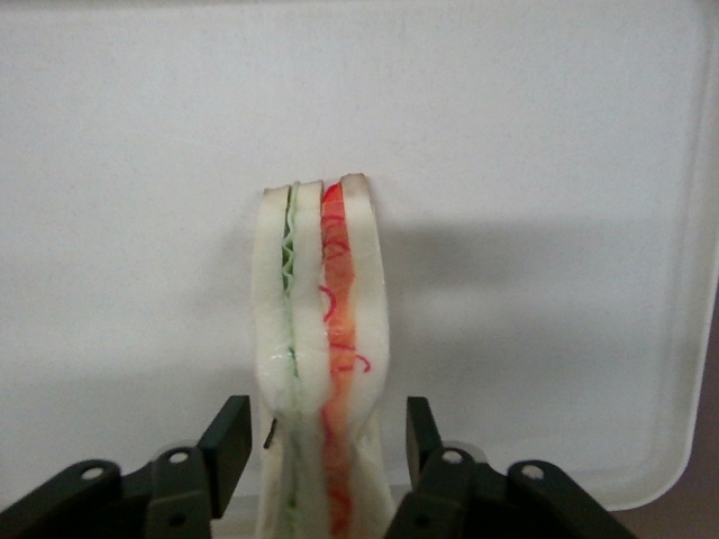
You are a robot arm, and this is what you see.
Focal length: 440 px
Where in the image do you see a cream tray, and how far from the camera (in centimetres)? Return JSON.
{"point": [539, 168], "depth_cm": 20.0}
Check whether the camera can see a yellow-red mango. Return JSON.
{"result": false}
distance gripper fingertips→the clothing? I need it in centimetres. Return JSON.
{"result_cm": null}
Give the fingertip-relative position of the sandwich at pixel (320, 338), gripper frame. I need it in centimetres. Return JSON. Positive means right and up and forward.
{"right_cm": -0.3, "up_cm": 3.2, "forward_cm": -0.6}
